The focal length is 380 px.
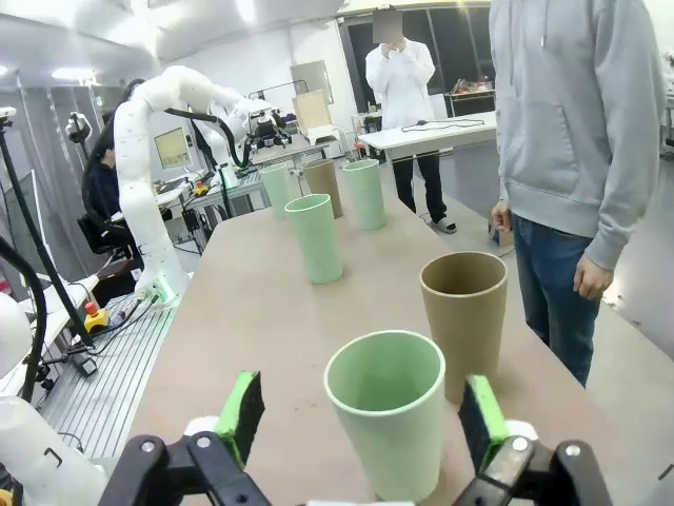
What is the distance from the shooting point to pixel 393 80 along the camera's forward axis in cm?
235.1

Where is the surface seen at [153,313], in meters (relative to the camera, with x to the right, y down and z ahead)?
(-0.595, 0.158, 1.117)

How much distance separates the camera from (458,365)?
372 mm

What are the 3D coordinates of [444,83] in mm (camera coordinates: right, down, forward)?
(1787, -2999, 5608)

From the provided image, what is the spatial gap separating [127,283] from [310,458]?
2.575 m

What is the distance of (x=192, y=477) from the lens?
3.33 inches

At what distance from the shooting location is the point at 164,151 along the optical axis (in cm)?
339.7

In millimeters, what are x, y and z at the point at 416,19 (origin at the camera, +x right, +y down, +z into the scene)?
(1263, -3904, 5052)

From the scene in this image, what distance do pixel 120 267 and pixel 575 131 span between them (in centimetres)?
286.7

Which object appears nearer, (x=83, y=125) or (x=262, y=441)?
(x=262, y=441)

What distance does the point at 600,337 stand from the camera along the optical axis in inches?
57.54

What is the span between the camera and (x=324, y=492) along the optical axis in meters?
0.337

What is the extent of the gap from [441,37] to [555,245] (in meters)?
5.916

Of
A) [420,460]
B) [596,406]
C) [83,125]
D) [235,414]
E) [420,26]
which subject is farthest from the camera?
[420,26]

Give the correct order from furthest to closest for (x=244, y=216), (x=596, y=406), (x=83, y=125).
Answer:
(x=83, y=125), (x=244, y=216), (x=596, y=406)

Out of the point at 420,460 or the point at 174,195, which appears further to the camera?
the point at 174,195

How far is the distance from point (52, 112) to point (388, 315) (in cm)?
529.4

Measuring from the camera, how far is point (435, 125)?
7.293 ft

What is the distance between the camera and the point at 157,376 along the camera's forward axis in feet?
1.886

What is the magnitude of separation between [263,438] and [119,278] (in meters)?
2.514

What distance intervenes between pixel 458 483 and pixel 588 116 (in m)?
0.671

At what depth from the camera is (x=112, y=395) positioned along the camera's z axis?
0.770 m

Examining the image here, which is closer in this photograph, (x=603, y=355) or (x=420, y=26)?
(x=603, y=355)
